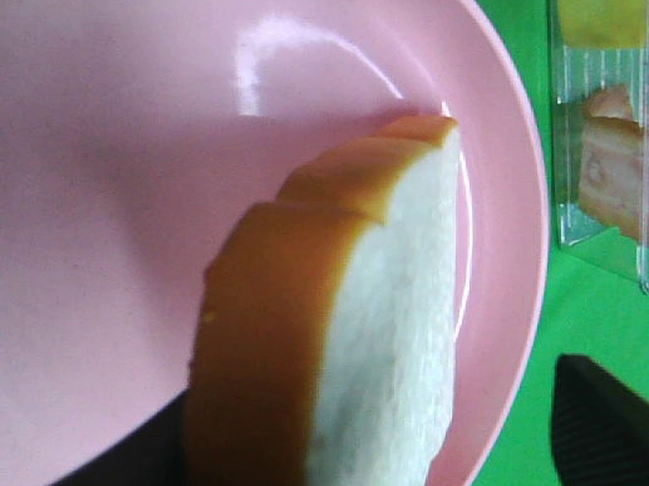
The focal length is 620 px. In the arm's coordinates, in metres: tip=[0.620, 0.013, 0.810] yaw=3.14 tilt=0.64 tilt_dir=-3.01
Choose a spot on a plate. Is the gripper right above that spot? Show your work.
Plate: at (168, 89)
Where the gripper would land: (245, 290)
Error right in the picture ≈ -0.017 m
Error up in the picture ≈ 0.056 m
Picture right, in the arm's axes = (cos(yaw), sin(yaw)) = (cos(3.14), sin(3.14)) = (-1.000, 0.002)
Picture up, in the arm's axes = (-sin(yaw), cos(yaw)) = (-0.002, -1.000)
Move = error right × picture right + error up × picture up = -0.017 × (-1.000, 0.002) + 0.056 × (-0.002, -1.000) = (0.017, -0.056) m
Goal = tip + move = (0.620, 0.013) + (0.017, -0.056) = (0.637, -0.043) m
Distance to move = √(0.017² + (-0.056)²) = 0.059 m
Lined up (within 0.02 m)? 0.059 ≥ 0.02, so no
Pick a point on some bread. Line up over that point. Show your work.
Bread: at (319, 413)
Where the gripper would land: (245, 290)
Error right in the picture ≈ -0.033 m, after correcting for the viewing angle (in raw pixels, the point is right of the landing spot)
Error up in the picture ≈ 0.024 m, after correcting for the viewing angle (in raw pixels, the point is below the landing spot)
Picture right, in the arm's axes = (cos(yaw), sin(yaw)) = (cos(3.14), sin(3.14)) = (-1.000, 0.002)
Picture up, in the arm's axes = (-sin(yaw), cos(yaw)) = (-0.002, -1.000)
Move = error right × picture right + error up × picture up = -0.033 × (-1.000, 0.002) + 0.024 × (-0.002, -1.000) = (0.033, -0.024) m
Goal = tip + move = (0.620, 0.013) + (0.033, -0.024) = (0.653, -0.011) m
Distance to move = √(0.033² + (-0.024)²) = 0.041 m
Already lined up (within 0.02 m)? 0.041 ≥ 0.02, so no
